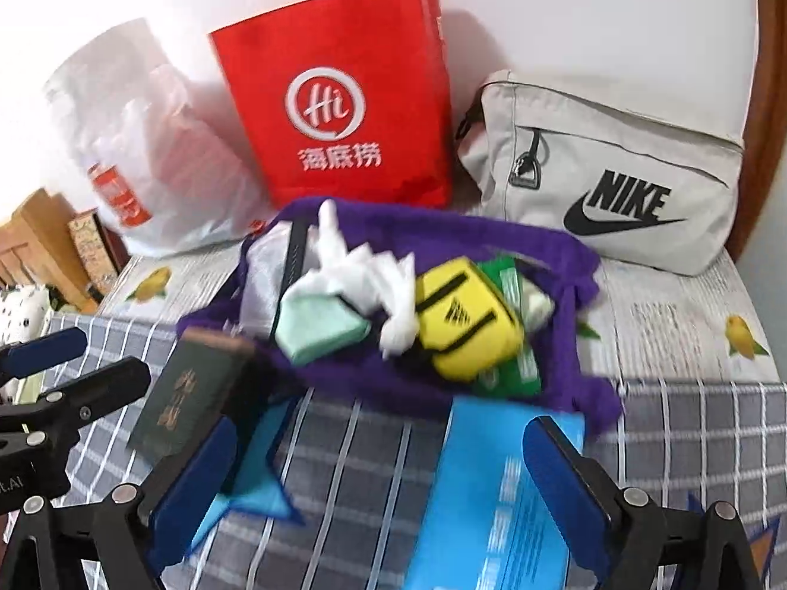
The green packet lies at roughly 257 mm from the camera.
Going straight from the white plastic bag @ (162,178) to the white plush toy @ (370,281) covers 274 mm.
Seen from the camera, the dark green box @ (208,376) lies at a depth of 252 mm.
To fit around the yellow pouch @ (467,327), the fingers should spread 73 mm.
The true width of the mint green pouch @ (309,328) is 68 mm.
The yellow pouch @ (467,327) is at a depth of 271 mm.
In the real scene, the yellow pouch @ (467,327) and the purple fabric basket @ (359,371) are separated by 87 mm, point to point.
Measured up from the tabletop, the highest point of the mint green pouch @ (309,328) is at 48 mm.
